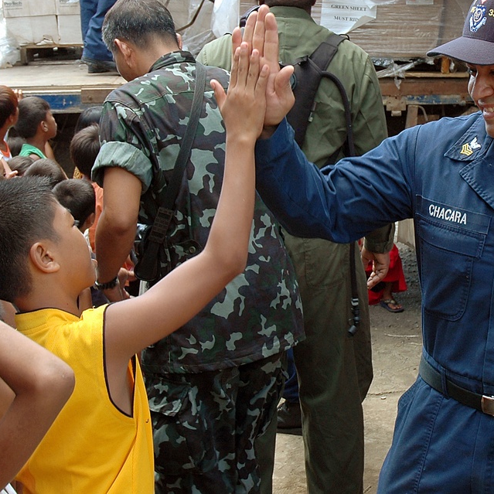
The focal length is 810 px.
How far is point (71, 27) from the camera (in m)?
6.695
